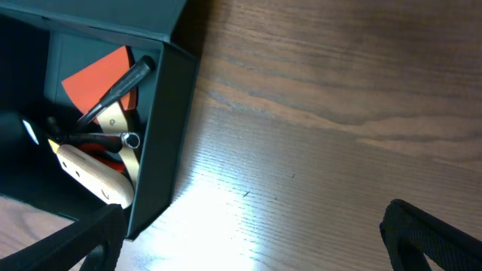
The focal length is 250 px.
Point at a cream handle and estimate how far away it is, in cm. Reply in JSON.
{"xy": [106, 183], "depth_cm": 21.7}
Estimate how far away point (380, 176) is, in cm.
25.8
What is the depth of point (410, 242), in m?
0.076
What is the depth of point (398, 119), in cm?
24.9
